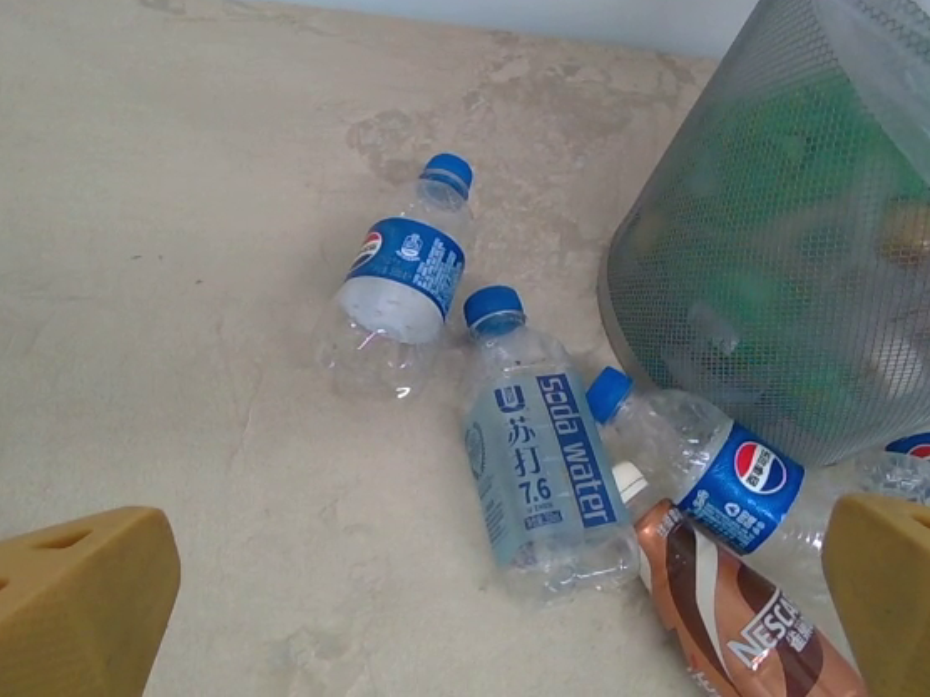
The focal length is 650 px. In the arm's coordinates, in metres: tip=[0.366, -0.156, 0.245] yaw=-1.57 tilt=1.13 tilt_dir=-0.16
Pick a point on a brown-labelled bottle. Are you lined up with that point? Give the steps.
Brown-labelled bottle: at (750, 646)
Going straight down, the gripper lands at: (320, 693)
Error right in the picture: about 0.172 m
Error up in the picture: about 0.018 m
Picture right, in the arm's axes = (cos(yaw), sin(yaw)) = (cos(-1.57), sin(-1.57)) = (0.001, -1.000)
Picture up, in the arm's axes = (-sin(yaw), cos(yaw)) = (1.000, 0.001)
Move = error right * picture right + error up * picture up = 0.172 * (0.001, -1.000) + 0.018 * (1.000, 0.001) = (0.018, -0.172) m
Goal = tip + move = (0.366, -0.156) + (0.018, -0.172) = (0.384, -0.328) m
Distance to move = sqrt(0.018^2 + (-0.172)^2) = 0.173 m
Lined up (within 0.02 m)? 0.173 >= 0.02, so no
